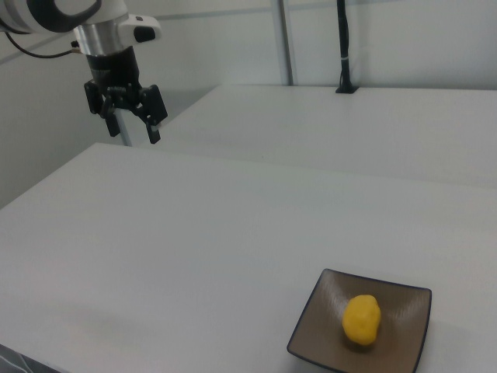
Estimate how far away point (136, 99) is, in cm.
79.2
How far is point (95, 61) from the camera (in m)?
0.75
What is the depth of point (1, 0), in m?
0.62
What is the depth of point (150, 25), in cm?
73.7
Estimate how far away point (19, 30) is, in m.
0.66
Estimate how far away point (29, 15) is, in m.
0.61
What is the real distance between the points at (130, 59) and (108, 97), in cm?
8.3
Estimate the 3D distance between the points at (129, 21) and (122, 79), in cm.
9.1
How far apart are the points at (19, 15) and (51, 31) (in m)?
0.04
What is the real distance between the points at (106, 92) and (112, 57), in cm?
8.0
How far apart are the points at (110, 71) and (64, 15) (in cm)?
13.6
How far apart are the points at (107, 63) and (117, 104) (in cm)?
9.0
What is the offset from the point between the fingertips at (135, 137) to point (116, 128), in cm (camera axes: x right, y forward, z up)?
-3.9, 1.3, 1.7
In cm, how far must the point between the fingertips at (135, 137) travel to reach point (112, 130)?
4.6
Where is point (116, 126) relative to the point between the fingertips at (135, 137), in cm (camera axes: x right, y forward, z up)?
-3.9, 1.2, 2.1
